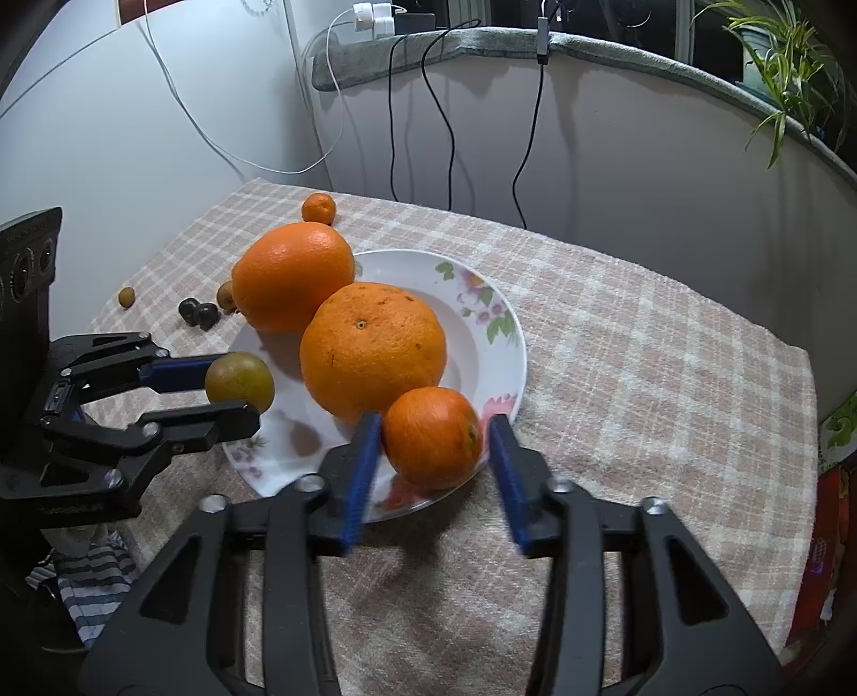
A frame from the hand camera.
(1) Measured from the camera, what are the coordinates of the small mandarin along x right, y down, z forward? Please use meters.
Solution: 0.000, 0.034, 0.109
